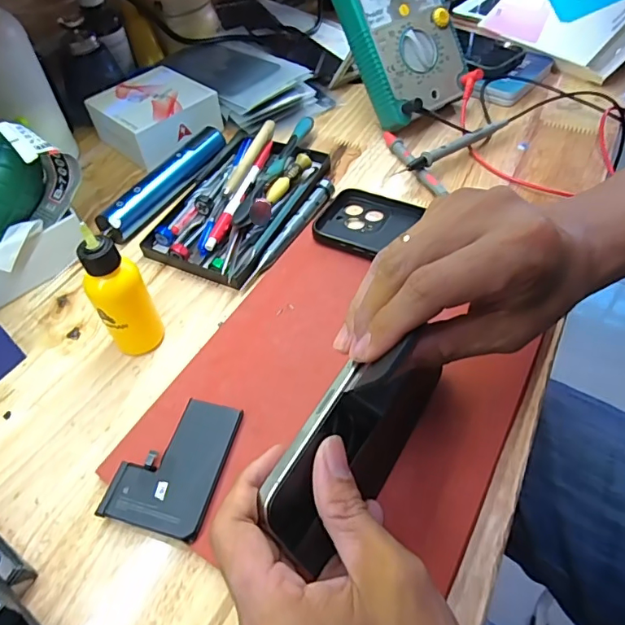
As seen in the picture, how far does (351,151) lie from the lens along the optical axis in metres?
0.487

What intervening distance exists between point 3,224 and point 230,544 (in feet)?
1.073

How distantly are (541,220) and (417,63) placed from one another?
1.115 feet

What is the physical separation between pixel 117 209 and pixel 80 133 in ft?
0.650

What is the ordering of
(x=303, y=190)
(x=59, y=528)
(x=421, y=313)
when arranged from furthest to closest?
(x=303, y=190) > (x=59, y=528) > (x=421, y=313)

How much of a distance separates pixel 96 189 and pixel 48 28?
187 mm

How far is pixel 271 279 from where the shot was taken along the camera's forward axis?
1.243 ft

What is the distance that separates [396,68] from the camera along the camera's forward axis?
46.0cm

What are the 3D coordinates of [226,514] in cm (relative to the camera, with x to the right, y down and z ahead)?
(-3.5, 8.0, 20.0)

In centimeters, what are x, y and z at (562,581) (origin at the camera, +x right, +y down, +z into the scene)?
(21.8, 23.4, 45.2)

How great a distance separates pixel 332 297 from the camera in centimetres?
36.4

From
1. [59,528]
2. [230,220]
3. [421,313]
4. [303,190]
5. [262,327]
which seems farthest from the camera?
[303,190]

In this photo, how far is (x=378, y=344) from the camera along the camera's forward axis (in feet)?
0.709

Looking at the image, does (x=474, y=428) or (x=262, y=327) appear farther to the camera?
(x=262, y=327)

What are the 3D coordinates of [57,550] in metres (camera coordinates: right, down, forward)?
(-0.139, 0.129, 0.269)

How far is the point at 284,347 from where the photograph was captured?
0.337m

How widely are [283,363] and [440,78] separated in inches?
13.58

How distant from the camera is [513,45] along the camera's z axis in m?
0.557

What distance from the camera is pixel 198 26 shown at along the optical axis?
595 millimetres

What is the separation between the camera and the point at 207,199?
0.414m

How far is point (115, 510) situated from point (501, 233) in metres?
0.241

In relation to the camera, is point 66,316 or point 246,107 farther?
point 246,107
